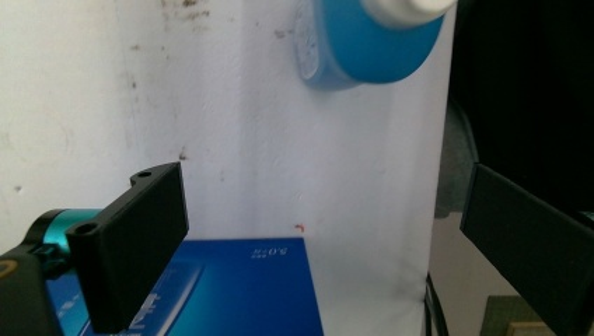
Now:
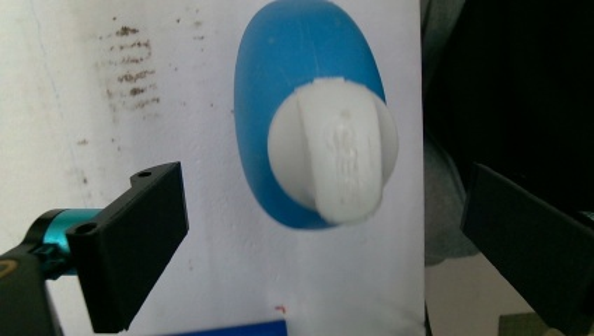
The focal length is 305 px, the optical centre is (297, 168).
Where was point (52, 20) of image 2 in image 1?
out of view
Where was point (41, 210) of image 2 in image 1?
[92, 109]
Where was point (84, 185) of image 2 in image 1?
[133, 89]
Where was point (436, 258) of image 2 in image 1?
[442, 209]
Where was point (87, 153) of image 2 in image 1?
[138, 58]
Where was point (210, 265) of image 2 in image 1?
[240, 178]
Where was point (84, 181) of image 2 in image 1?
[133, 85]
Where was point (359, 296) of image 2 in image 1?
[372, 223]
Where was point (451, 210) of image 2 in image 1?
[462, 164]
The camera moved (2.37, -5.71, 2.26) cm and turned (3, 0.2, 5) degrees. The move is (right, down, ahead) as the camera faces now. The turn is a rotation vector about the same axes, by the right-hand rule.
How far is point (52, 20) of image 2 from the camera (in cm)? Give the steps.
In image 1: out of view, so can't triangulate
Depth ≈ 22.6 cm
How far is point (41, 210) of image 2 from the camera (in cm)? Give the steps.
In image 1: (92, 109)
Lens distortion: small
With the camera's turn undone = (92, 109) rotated by (-3, -0.2, -5) degrees = (88, 143)
Parallax in y = 143 − 210 = -67 px
Pixels from centre = 143 − 168 = -25 px
Depth = (focal length × move down − pixels from centre × move ahead) ÷ parallax = (305 × (-5.71) − (-25) × 2.26) ÷ (-67) = (-1741.55 − (-56.5)) ÷ (-67) = -1685.05 ÷ (-67) = 25.1 cm
